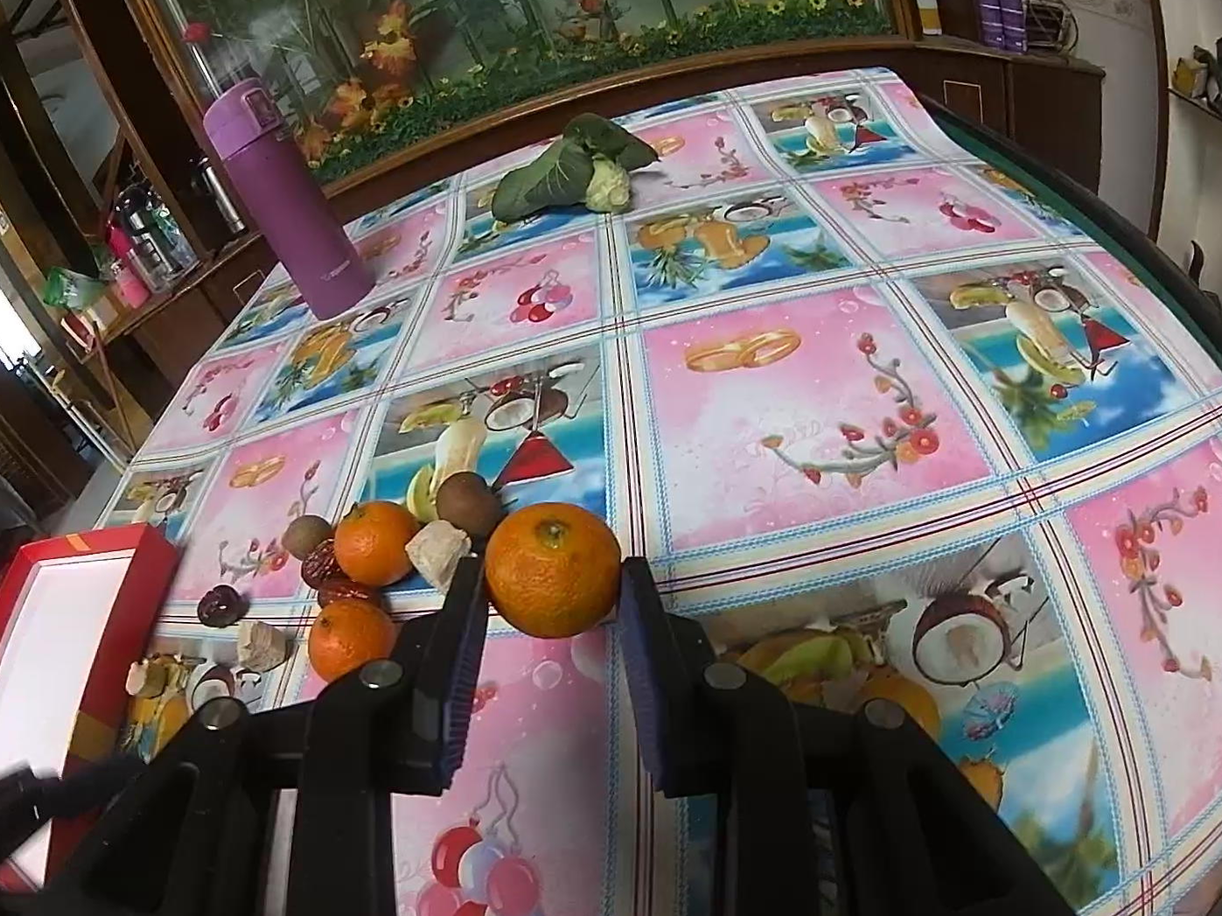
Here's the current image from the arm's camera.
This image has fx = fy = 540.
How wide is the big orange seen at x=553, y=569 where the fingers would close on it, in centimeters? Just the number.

3.0

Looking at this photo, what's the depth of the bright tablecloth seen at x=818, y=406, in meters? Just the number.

0.193

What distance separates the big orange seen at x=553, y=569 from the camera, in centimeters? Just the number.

11.0

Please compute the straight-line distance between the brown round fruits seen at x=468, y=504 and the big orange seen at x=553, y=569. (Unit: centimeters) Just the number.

9.2

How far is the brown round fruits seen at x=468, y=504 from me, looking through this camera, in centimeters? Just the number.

19.7

